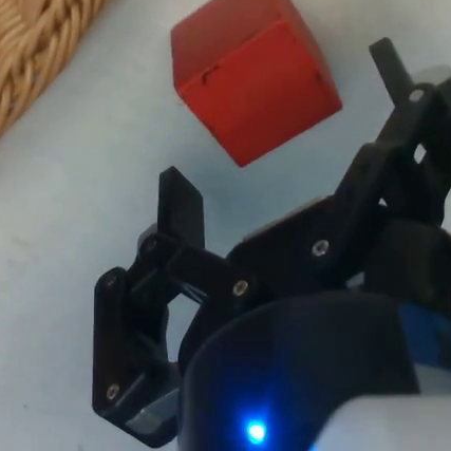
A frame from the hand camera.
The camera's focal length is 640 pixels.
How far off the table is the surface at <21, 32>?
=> It's 5.2 cm up.
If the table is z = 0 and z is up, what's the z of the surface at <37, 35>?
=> Its height is 6.1 cm.
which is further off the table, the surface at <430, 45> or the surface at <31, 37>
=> The surface at <31, 37> is higher.
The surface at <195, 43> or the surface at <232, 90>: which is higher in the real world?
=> The surface at <232, 90> is higher.
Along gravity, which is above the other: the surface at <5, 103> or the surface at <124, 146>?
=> It's the surface at <5, 103>.
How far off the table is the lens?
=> It's 26.0 cm up.
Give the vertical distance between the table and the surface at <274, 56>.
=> It's 5.0 cm up.
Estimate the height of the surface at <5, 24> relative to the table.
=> Its height is 4.3 cm.
